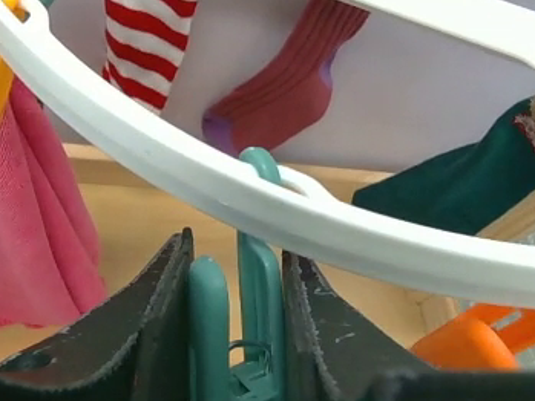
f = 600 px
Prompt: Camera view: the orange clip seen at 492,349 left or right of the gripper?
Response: Right.

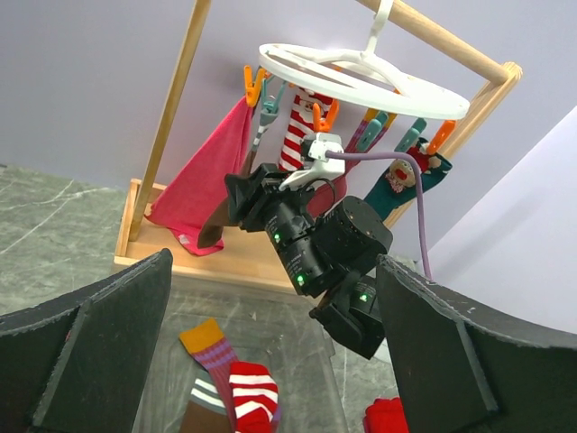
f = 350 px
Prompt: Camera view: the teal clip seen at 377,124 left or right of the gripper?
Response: Right.

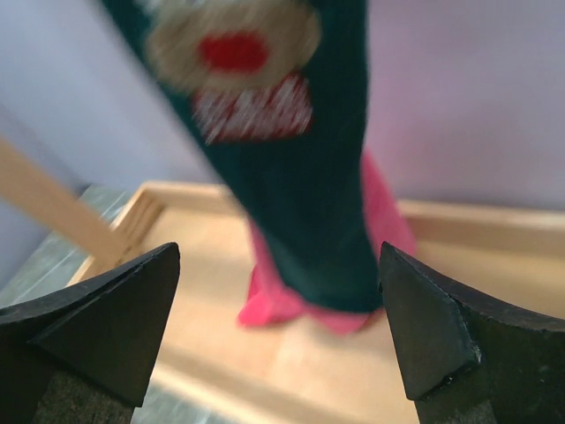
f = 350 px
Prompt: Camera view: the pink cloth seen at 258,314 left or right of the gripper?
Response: Left.

